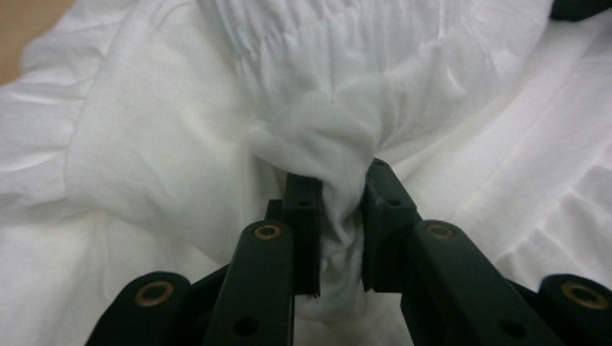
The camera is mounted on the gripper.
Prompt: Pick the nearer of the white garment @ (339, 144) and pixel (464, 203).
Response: The white garment @ (339, 144), by the look of it.

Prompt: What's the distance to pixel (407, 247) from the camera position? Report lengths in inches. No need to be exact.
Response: Its depth is about 3 inches.

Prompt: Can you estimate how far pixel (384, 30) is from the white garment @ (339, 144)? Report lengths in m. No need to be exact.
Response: Around 0.04 meters, point to point.

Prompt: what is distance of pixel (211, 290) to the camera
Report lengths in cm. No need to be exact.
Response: Estimated at 7 centimeters.

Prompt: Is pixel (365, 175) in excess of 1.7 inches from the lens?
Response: yes

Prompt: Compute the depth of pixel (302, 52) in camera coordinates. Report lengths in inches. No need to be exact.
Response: Around 4 inches.

